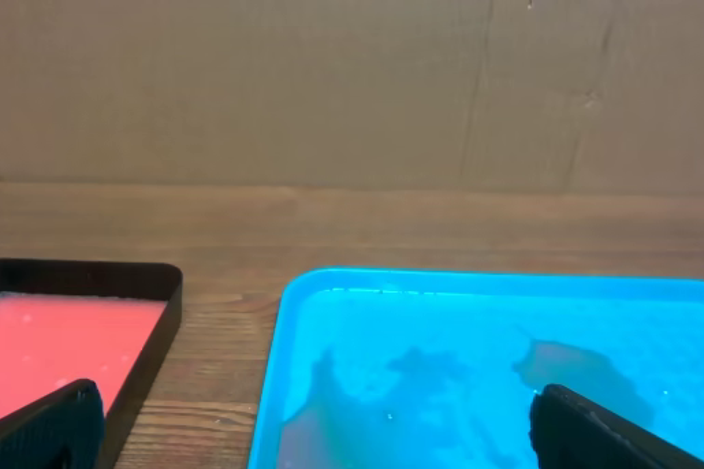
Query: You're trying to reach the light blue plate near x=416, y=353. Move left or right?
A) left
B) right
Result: B
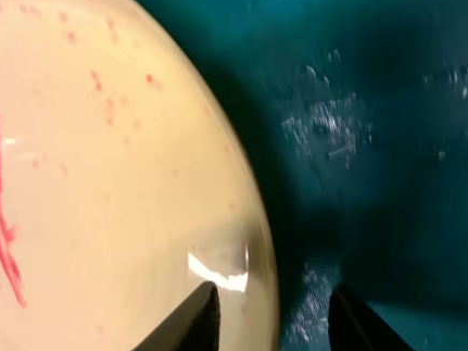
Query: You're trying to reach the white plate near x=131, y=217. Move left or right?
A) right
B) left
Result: B
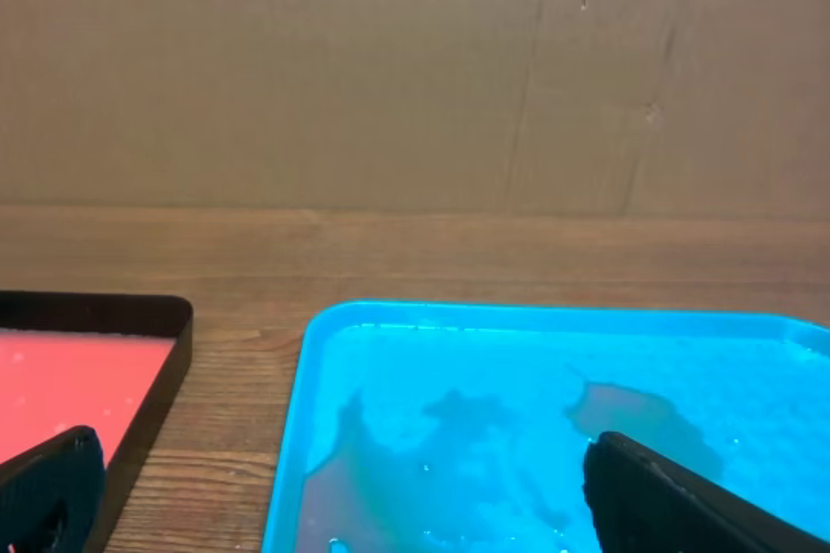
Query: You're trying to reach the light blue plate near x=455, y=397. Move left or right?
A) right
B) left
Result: A
